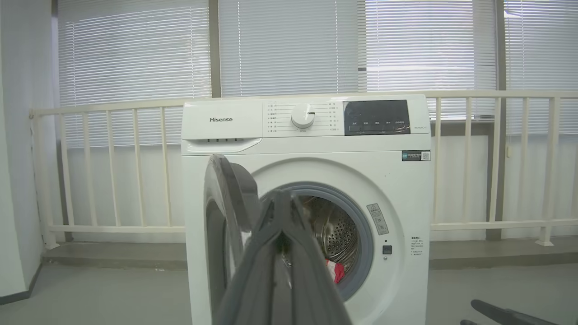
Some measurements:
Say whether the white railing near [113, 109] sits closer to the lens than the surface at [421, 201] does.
No.

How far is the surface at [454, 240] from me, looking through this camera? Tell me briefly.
Measured from the camera, the surface at [454, 240] is 154.6 cm away.

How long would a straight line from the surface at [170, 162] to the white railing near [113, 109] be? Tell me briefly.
Going straight from the surface at [170, 162] to the white railing near [113, 109] covers 46.9 cm.

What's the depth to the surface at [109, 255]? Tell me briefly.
The surface at [109, 255] appears at a camera distance of 139.8 cm.

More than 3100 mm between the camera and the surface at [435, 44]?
No.

